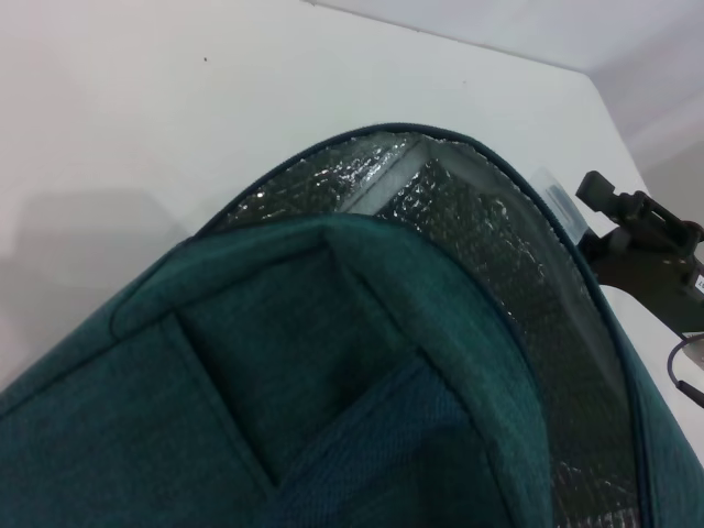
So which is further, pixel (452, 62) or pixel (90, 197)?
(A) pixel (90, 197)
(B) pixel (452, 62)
(B)
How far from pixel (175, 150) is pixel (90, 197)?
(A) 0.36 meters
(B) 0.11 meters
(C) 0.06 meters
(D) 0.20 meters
(C)
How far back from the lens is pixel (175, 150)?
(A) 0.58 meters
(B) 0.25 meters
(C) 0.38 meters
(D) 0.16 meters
(C)
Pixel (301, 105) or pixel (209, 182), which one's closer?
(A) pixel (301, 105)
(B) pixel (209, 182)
(B)
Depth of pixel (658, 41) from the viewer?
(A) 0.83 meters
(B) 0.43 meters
(A)
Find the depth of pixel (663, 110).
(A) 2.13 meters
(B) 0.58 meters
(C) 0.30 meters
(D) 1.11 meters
(D)
